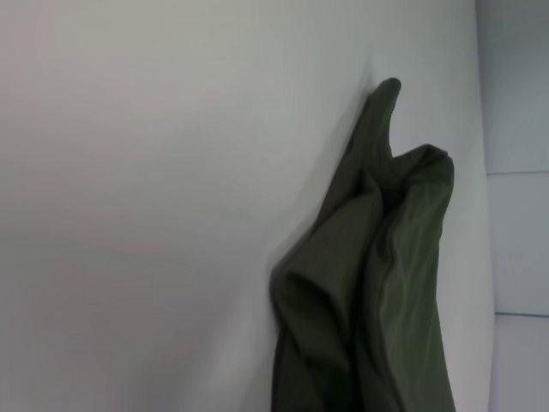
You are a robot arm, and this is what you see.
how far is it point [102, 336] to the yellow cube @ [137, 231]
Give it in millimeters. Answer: The camera can't see the yellow cube from here.
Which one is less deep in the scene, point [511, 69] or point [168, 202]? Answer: point [168, 202]
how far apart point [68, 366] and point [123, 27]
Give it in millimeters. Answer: 71 mm
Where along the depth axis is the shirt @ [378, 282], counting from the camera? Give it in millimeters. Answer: 224 mm
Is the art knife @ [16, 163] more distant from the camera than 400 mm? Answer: I can't spot any art knife.
